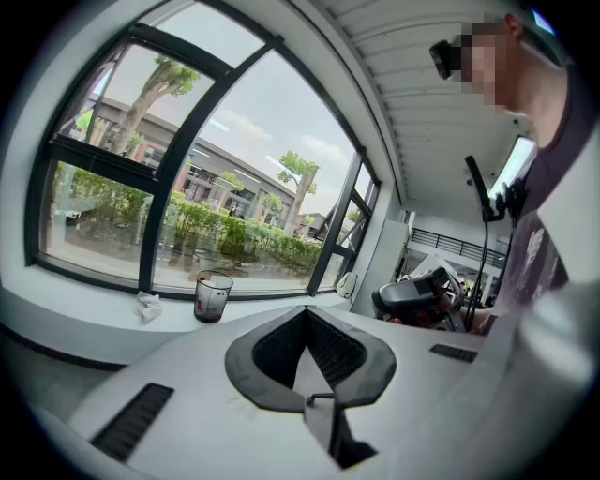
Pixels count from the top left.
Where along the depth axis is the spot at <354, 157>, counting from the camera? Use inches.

61.5 inches

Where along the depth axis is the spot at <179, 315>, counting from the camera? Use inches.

22.0 inches

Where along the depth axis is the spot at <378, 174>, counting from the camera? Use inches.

77.5 inches

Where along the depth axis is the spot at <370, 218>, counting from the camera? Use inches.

82.2 inches

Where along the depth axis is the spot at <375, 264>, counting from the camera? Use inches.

75.9 inches

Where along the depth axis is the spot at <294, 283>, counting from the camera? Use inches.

59.0 inches

